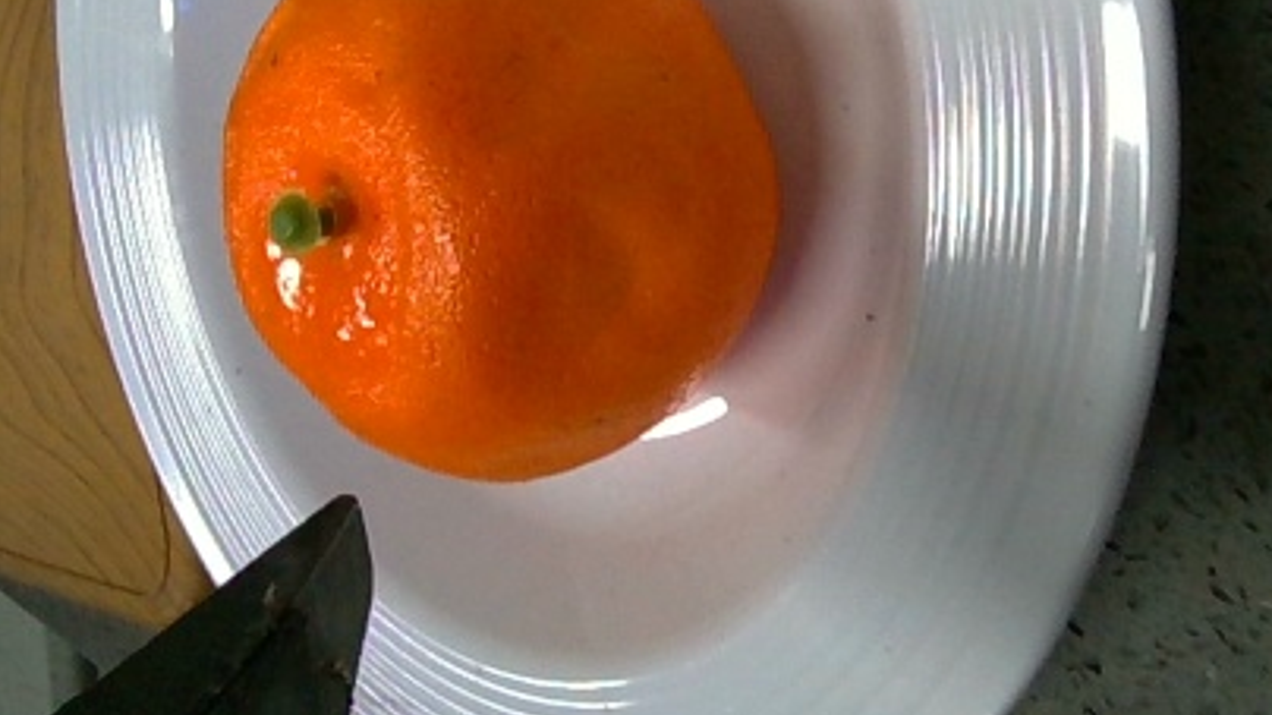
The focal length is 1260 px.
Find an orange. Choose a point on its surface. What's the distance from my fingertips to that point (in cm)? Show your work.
Where the fingertips would meet: pixel (852, 530), depth ≈ 10.0 cm
Orange: pixel (505, 187), depth ≈ 13.6 cm
Forward = object depth − fingertip depth = 13.6 − 10.0 = 3.6 cm
Right of the fingertips ≈ -3.5 cm
Down from the fingertips ≈ -2.9 cm
Straight-line distance = √(forward² + right² + down²) = √(3.6² + (-3.5)² + (-2.9)²) = 5.8 cm
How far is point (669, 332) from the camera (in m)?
0.15
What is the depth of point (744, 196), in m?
0.16
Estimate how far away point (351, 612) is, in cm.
9.8
